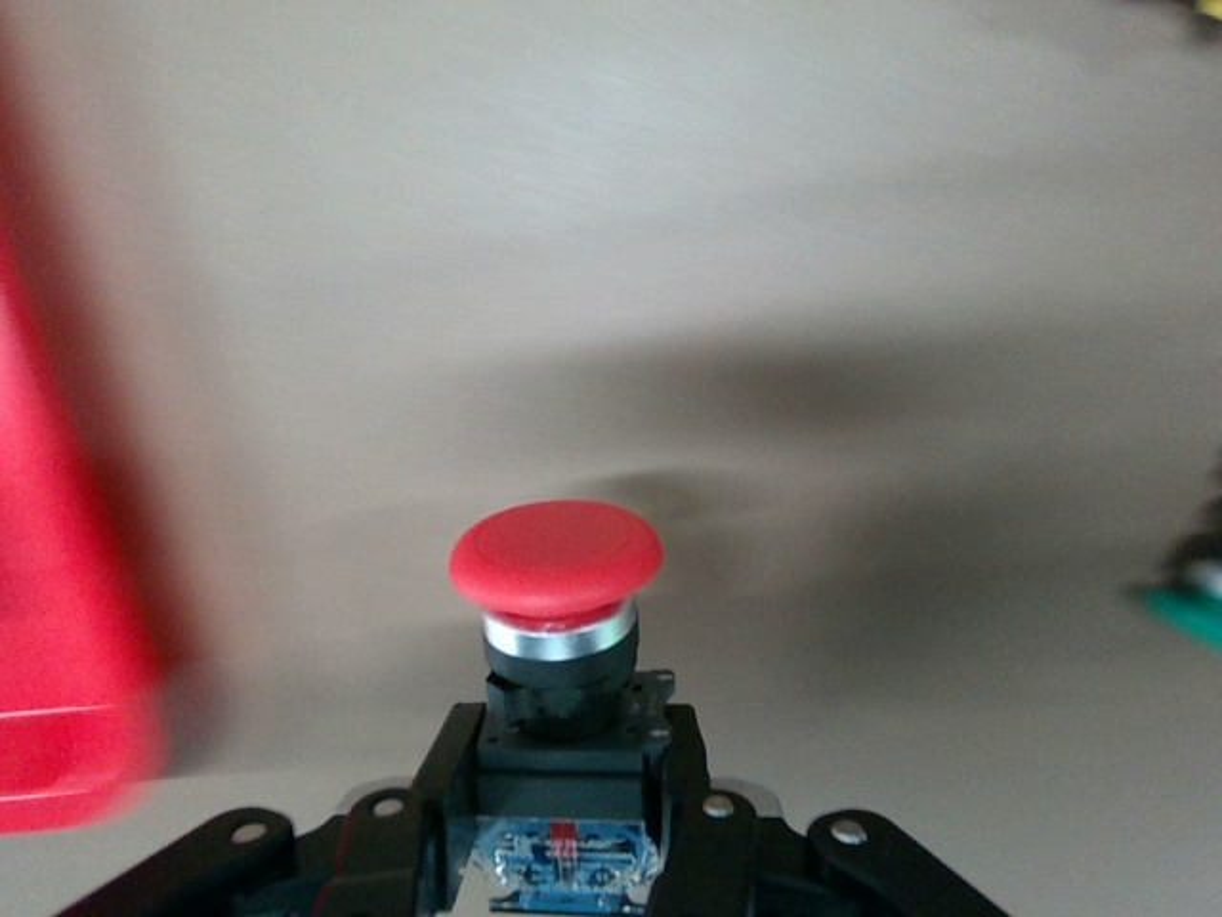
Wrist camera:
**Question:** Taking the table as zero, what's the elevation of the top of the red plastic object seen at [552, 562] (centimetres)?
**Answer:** 8.5 centimetres.

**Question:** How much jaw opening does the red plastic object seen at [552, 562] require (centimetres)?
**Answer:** 3.7 centimetres.

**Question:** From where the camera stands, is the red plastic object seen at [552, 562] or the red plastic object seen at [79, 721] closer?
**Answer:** The red plastic object seen at [552, 562].

